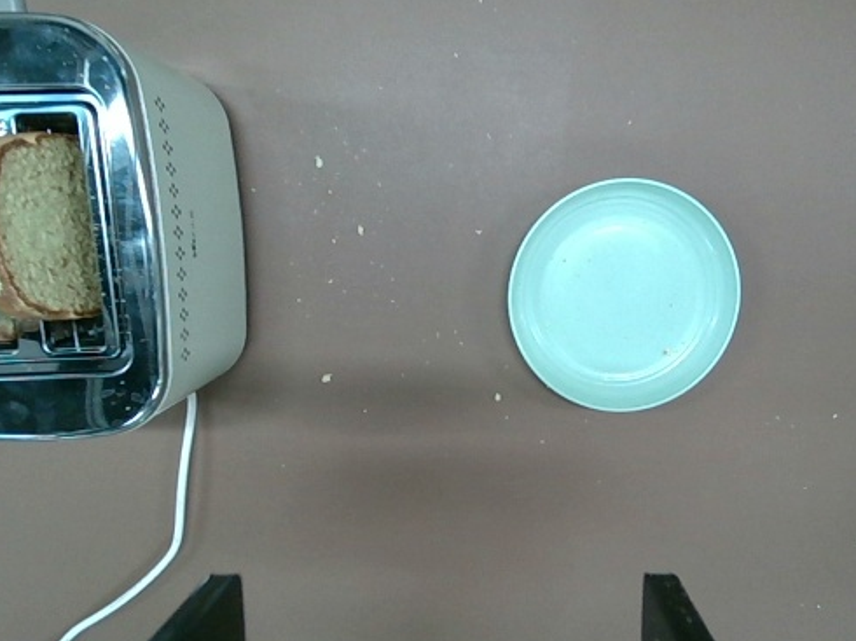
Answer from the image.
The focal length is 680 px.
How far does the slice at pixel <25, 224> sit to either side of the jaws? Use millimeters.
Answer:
left 242
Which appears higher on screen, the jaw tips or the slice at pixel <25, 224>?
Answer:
the slice at pixel <25, 224>
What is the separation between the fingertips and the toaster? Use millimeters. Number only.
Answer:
390
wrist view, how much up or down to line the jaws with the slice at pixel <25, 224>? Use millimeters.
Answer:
up 103
